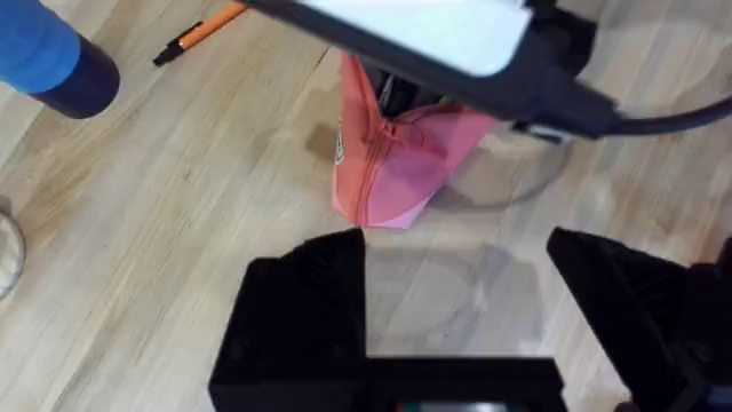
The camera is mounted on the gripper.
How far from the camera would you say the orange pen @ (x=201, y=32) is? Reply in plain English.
Looks like 42.4cm.
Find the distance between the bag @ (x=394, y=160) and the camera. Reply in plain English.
Roughly 30.9cm from the viewpoint.
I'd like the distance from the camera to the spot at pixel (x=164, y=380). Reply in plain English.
I'd say 37.0cm.
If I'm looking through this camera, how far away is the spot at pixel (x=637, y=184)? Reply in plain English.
Roughly 38.2cm.
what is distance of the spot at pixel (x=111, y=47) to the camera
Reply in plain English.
The spot at pixel (x=111, y=47) sits about 43.5cm away.
